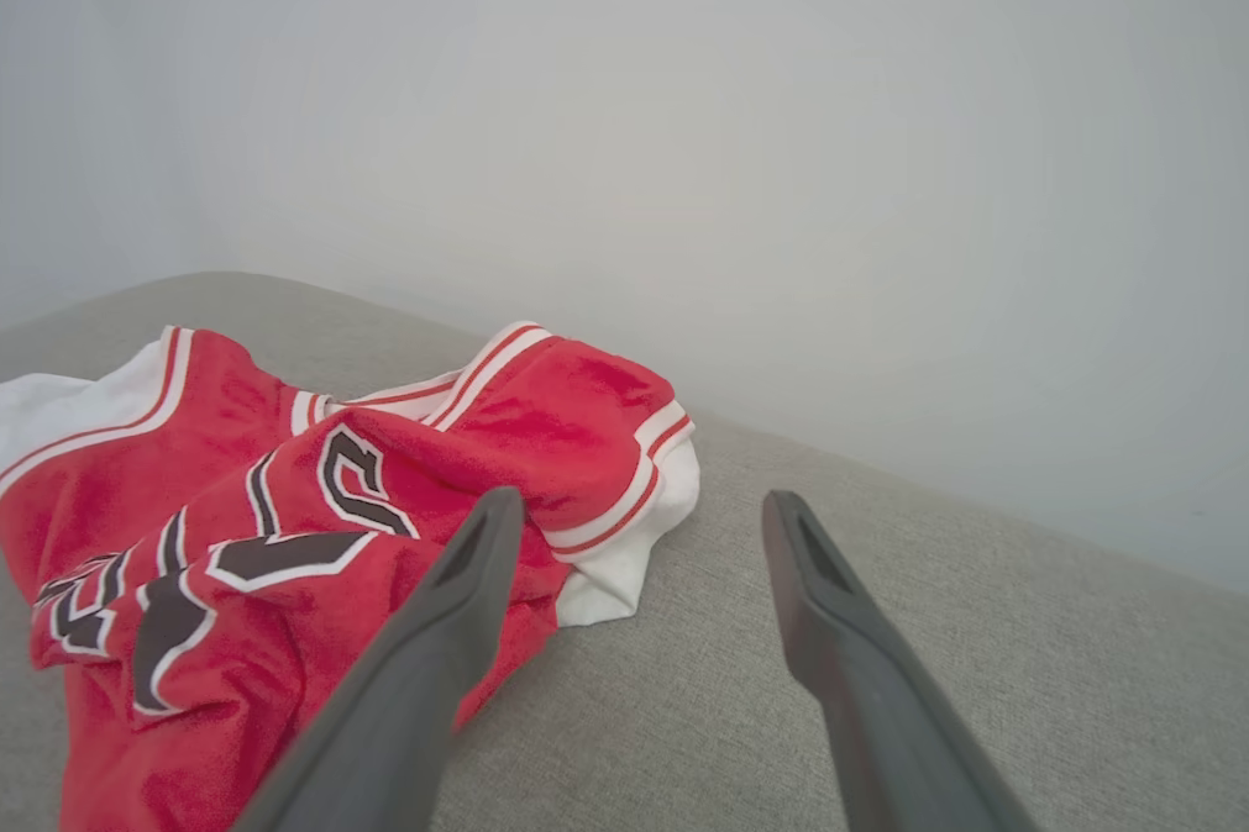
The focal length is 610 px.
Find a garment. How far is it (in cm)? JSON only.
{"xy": [225, 511], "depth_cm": 18.8}
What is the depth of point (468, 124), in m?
0.55
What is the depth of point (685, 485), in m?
0.26
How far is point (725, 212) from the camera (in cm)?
48.8
